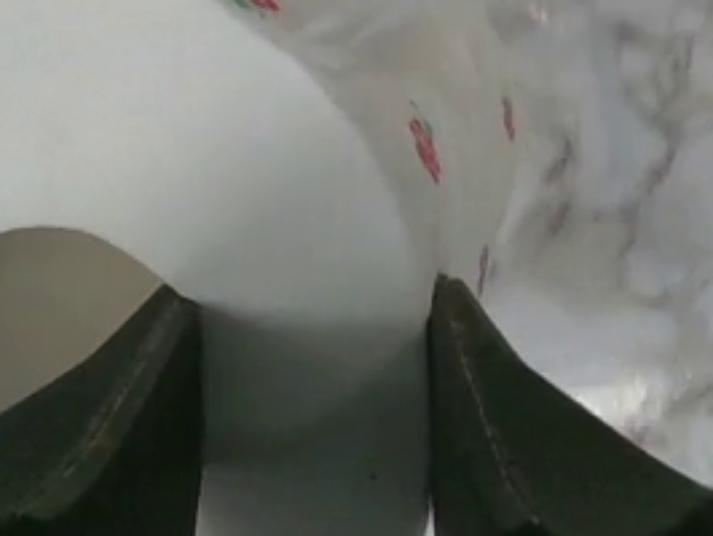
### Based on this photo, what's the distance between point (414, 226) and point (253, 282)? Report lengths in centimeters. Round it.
roughly 2 centimeters

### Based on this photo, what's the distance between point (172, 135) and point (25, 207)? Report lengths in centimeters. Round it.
roughly 2 centimeters

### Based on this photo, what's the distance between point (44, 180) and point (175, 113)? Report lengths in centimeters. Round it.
roughly 2 centimeters

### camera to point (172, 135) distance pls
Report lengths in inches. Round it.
The camera is 5 inches from point (172, 135).

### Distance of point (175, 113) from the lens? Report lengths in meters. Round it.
Roughly 0.12 meters.

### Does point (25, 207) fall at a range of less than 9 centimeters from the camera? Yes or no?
no

